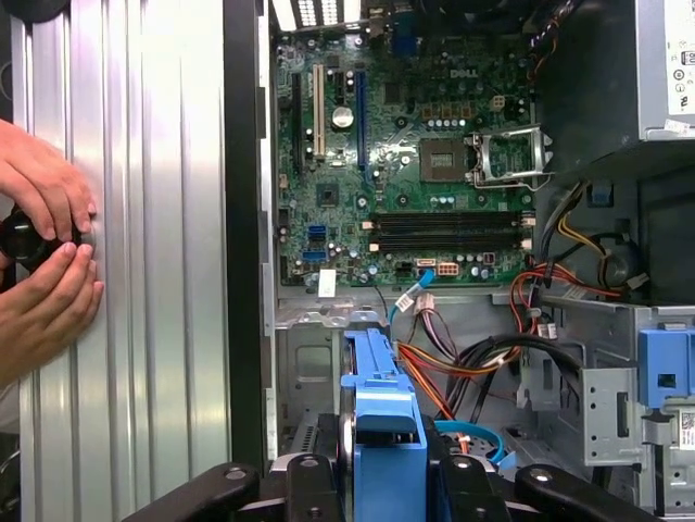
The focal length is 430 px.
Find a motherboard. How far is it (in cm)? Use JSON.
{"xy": [382, 203], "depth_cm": 41.0}
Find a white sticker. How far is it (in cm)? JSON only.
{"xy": [327, 276], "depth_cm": 35.6}
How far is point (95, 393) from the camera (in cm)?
43.3
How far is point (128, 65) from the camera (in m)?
0.433
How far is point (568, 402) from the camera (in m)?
0.348
